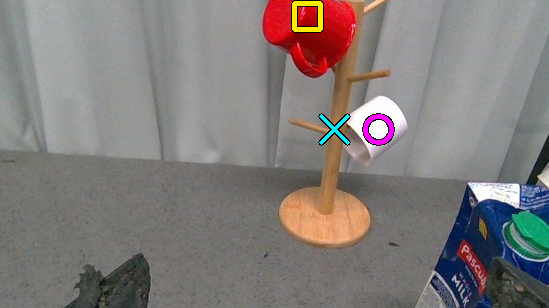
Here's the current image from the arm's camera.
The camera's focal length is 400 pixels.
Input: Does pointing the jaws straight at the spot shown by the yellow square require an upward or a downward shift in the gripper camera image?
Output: Up
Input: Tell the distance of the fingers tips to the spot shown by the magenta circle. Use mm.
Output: Approximately 428 mm
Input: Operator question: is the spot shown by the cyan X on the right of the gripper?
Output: Yes
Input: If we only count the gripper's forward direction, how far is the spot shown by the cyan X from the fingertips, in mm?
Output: Approximately 396 mm
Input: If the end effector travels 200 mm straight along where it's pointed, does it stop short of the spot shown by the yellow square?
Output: Yes
